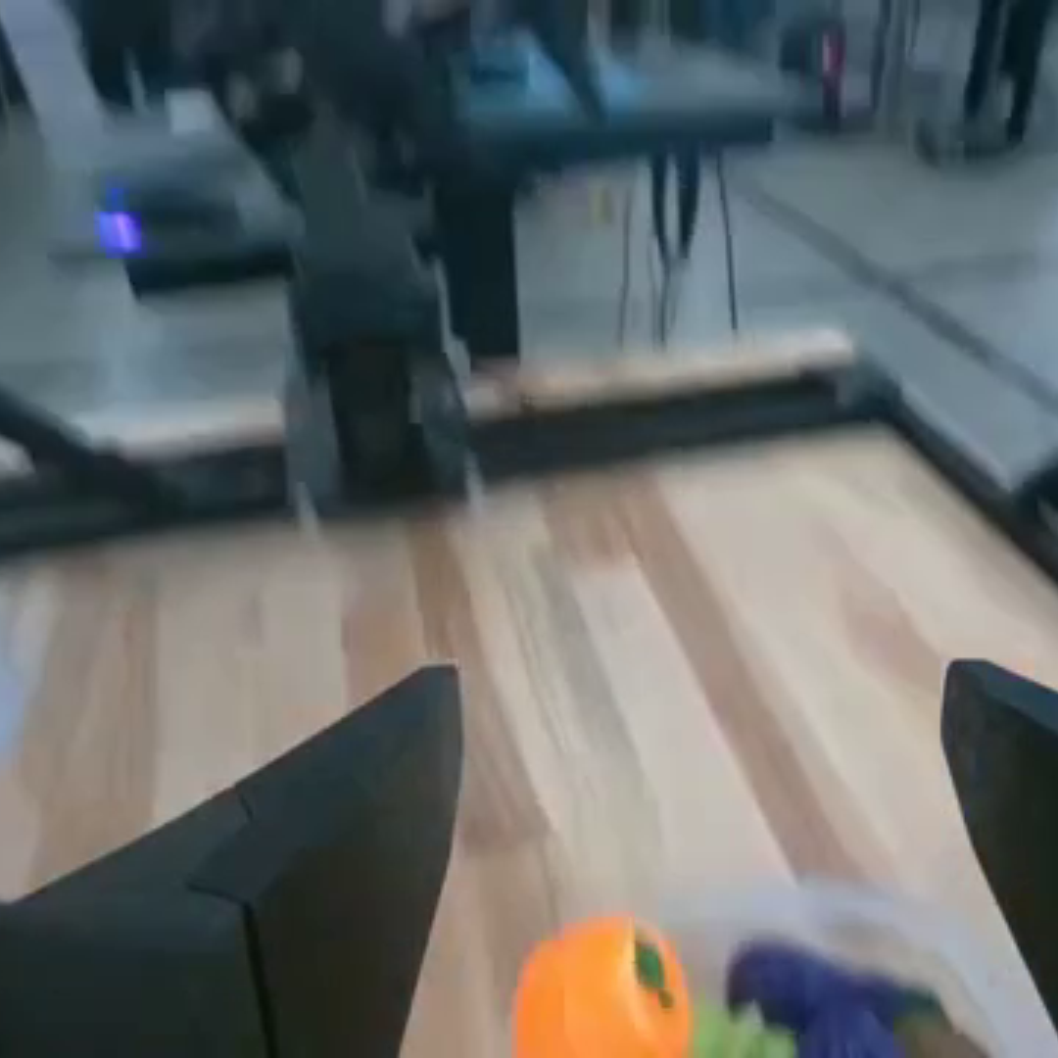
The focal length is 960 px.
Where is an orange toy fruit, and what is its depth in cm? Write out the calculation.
Position in the image: (601, 997)
Opposite edges: (518, 987), (686, 987)
Apparent size = 686 - 518 = 168 px
True size ≈ 5.0 cm
Distance = focal length × true size / apparent size = 960 × 5.0 / 168 = 28.6 cm
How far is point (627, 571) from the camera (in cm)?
57.1
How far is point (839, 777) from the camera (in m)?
0.442
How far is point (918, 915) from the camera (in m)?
0.380
